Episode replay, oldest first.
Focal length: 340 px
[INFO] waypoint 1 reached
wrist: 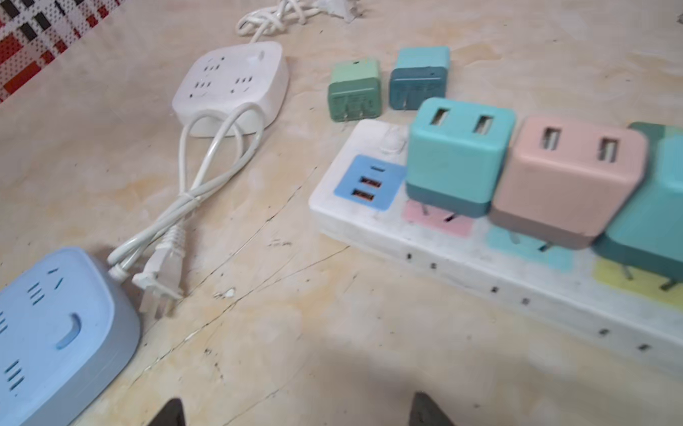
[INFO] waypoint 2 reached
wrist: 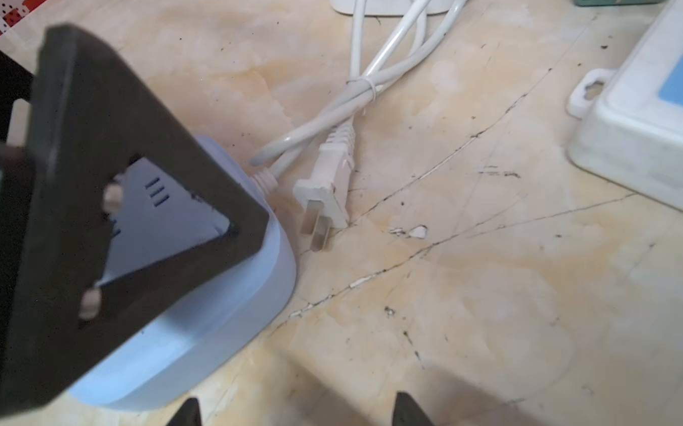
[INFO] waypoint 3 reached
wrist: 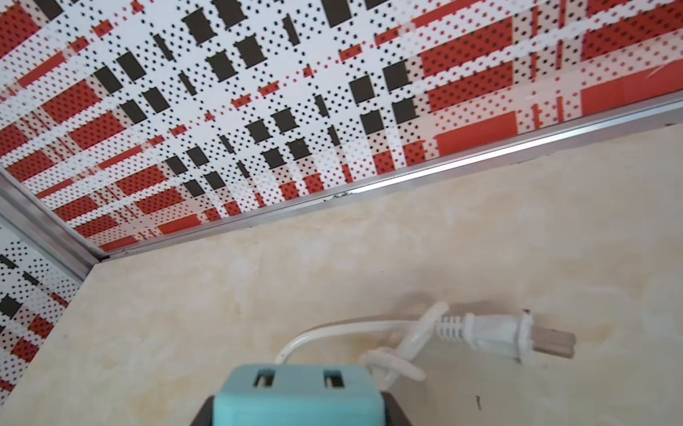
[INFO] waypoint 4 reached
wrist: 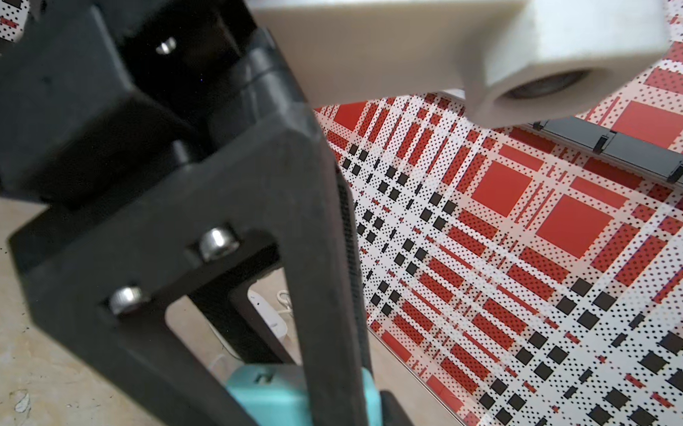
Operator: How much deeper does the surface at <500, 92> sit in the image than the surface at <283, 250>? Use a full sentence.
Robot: With the surface at <283, 250> set to zero depth, the surface at <500, 92> sits at 0.029 m.
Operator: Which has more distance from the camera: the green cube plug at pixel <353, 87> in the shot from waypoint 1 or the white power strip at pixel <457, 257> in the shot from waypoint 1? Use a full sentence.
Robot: Between the white power strip at pixel <457, 257> in the shot from waypoint 1 and the green cube plug at pixel <353, 87> in the shot from waypoint 1, the greater distance from the camera belongs to the green cube plug.
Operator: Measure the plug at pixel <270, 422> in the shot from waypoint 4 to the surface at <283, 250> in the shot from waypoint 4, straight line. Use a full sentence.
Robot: distance from the plug at pixel <270, 422> in the shot from waypoint 4 to the surface at <283, 250> in the shot from waypoint 4 is roughly 0.042 m
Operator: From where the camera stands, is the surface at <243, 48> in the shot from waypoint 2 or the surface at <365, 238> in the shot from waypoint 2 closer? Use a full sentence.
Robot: Of the surface at <243, 48> in the shot from waypoint 2 and the surface at <365, 238> in the shot from waypoint 2, the lower depth value goes to the surface at <365, 238> in the shot from waypoint 2.
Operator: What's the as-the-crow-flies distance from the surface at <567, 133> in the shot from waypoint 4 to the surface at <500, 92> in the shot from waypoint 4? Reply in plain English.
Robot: Straight-line distance, the surface at <567, 133> in the shot from waypoint 4 to the surface at <500, 92> in the shot from waypoint 4: 0.545 m.
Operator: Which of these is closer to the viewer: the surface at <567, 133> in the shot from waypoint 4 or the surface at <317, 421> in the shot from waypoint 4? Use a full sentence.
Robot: From the camera's viewpoint, the closer of the surface at <567, 133> in the shot from waypoint 4 and the surface at <317, 421> in the shot from waypoint 4 is the surface at <317, 421> in the shot from waypoint 4.
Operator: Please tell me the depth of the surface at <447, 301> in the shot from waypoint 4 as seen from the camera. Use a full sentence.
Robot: Relative to the camera, the surface at <447, 301> in the shot from waypoint 4 sits at a depth of 0.676 m.
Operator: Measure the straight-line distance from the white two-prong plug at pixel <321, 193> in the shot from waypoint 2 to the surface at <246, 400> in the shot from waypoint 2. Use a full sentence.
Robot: The distance of the white two-prong plug at pixel <321, 193> in the shot from waypoint 2 from the surface at <246, 400> in the shot from waypoint 2 is about 0.082 m.
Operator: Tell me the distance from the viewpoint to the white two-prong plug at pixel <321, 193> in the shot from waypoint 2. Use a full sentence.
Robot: The camera sees the white two-prong plug at pixel <321, 193> in the shot from waypoint 2 at a depth of 0.137 m.
